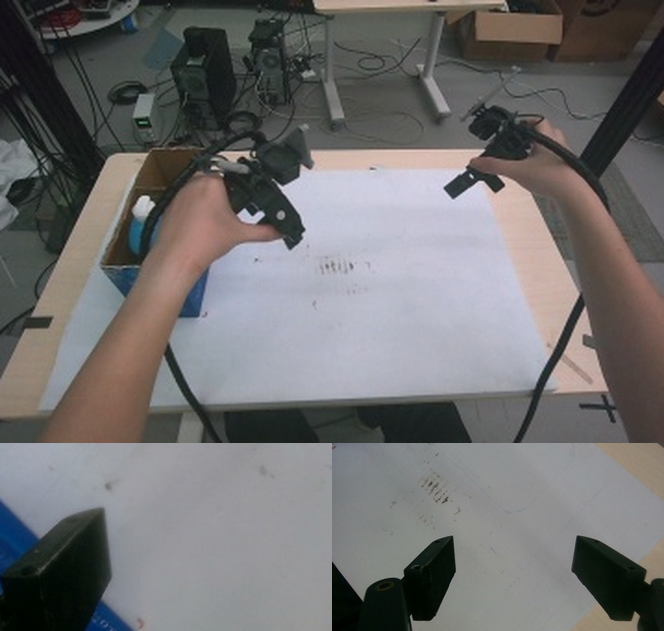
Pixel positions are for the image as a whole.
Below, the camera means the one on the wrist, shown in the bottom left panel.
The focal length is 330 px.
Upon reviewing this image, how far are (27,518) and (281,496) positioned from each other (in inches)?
9.62

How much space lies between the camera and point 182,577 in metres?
0.32

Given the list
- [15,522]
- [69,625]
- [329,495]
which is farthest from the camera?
[15,522]

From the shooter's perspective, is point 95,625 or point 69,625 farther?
point 95,625

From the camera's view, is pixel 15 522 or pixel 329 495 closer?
pixel 329 495

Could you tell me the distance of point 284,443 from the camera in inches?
11.05

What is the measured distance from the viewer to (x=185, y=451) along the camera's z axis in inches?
11.67

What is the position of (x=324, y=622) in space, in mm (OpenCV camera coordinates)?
(151, 82, 302)

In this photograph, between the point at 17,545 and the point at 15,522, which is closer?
the point at 17,545

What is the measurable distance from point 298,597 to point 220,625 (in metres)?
0.08

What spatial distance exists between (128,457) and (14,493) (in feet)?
0.39

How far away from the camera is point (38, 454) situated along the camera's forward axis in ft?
1.05

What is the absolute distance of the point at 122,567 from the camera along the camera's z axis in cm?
32.5

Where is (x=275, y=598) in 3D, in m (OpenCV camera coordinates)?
(0.105, 0.059, 0.306)

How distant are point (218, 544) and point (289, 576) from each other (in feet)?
0.24

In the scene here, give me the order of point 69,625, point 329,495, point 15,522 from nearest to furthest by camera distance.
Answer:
point 69,625, point 329,495, point 15,522

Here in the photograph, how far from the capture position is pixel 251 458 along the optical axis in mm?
288

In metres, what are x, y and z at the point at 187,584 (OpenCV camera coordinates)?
(0.021, 0.046, 0.317)

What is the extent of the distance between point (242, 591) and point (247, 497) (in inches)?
3.50

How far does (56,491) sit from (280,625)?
0.822 feet

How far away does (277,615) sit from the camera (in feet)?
1.01

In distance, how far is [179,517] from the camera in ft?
1.01

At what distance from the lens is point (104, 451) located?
12.16 inches
